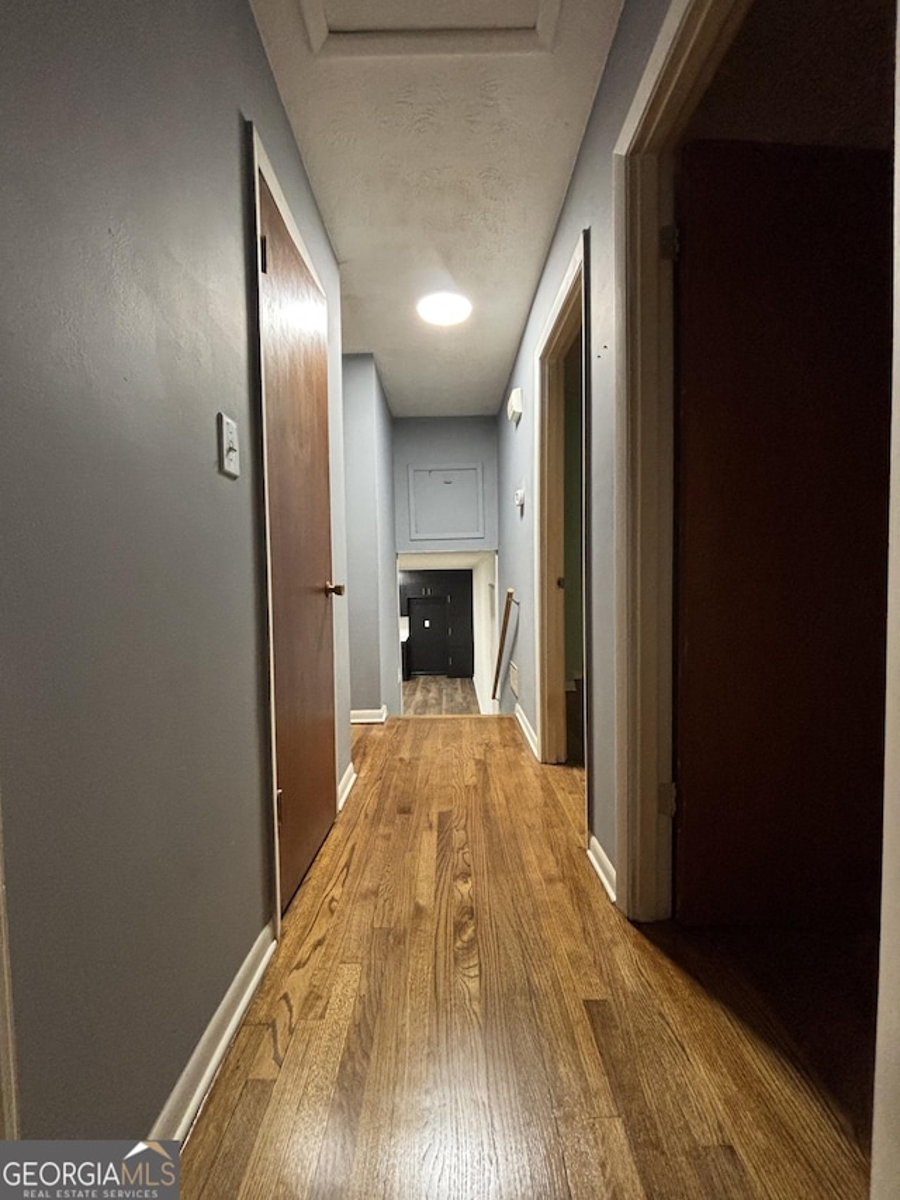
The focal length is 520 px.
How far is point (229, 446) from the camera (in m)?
1.089
